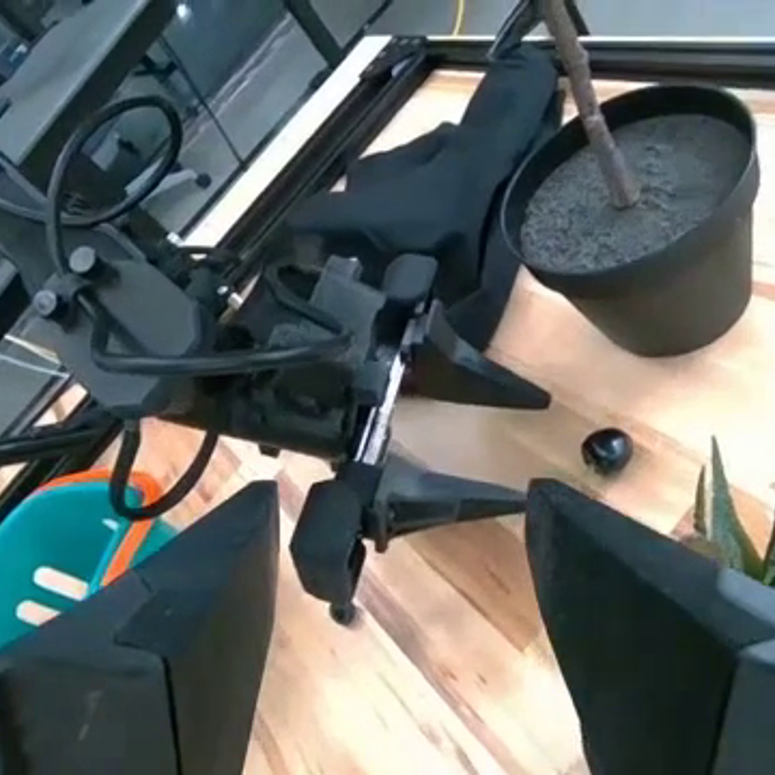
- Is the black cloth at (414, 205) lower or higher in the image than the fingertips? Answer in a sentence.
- The black cloth at (414, 205) is higher in the image.
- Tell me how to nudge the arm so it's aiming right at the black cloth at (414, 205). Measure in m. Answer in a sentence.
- The horizontal and vertical correction to target the black cloth is 0.041 metres to the right and 0.000 metres up.
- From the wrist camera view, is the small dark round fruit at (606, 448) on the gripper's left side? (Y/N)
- N
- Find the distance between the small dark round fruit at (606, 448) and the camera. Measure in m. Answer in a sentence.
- In this image, the depth of the small dark round fruit at (606, 448) is roughly 0.352 metres.
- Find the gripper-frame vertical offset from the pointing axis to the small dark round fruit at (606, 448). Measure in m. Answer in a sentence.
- In gripper coordinates, the vertical correction needed to align with the small dark round fruit at (606, 448) is 0.096 metres down.
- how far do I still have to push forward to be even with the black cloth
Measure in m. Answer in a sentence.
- Along the tool axis, the black cloth sits beyond the tool tip by 0.443 metres.
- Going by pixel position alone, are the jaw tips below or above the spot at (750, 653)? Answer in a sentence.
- In the image, the jaw tips are above the spot at (750, 653).
